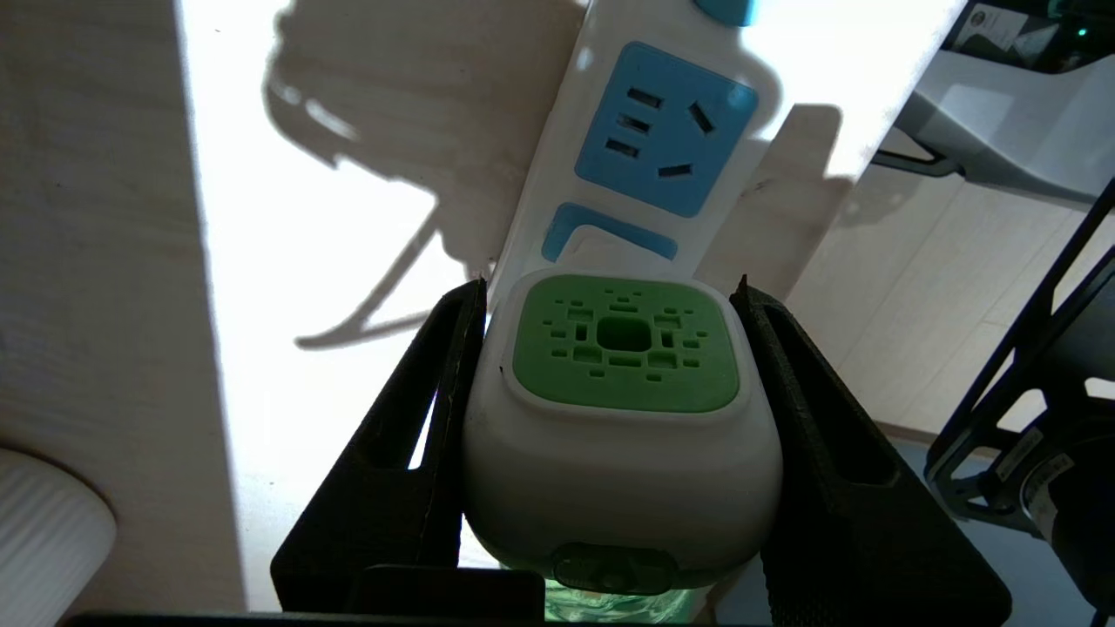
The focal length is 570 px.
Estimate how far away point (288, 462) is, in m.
0.262
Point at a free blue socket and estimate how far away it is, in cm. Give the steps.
Pixel: (665, 131)
Opposite edges: (637, 199), (694, 63)
Size in pixels = sqrt((694 - 637)^2 + (199 - 63)^2) = 147 px
Real size: about 4.0 cm
Depth = focal length * real size / size in pixels = 570 * 4.0 / 147 = 15.5 cm
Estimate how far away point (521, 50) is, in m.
0.154
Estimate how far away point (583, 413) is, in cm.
7.9
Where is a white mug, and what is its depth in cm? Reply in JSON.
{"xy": [44, 522], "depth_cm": 25.8}
